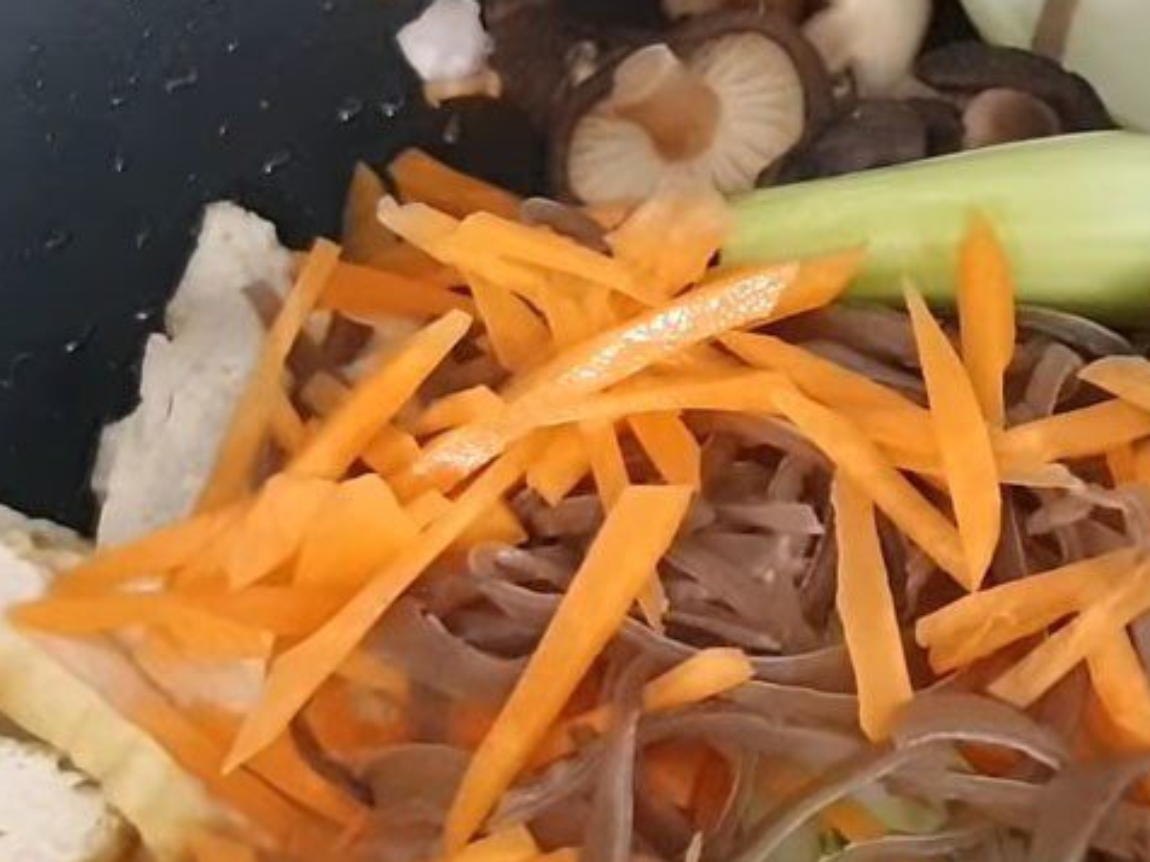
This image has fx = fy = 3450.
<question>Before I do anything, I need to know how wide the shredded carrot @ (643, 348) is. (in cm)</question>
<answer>0.6 cm</answer>
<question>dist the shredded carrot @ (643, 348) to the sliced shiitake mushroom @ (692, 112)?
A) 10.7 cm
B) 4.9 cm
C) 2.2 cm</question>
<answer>B</answer>
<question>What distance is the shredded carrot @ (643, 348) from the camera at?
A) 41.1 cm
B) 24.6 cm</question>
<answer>A</answer>
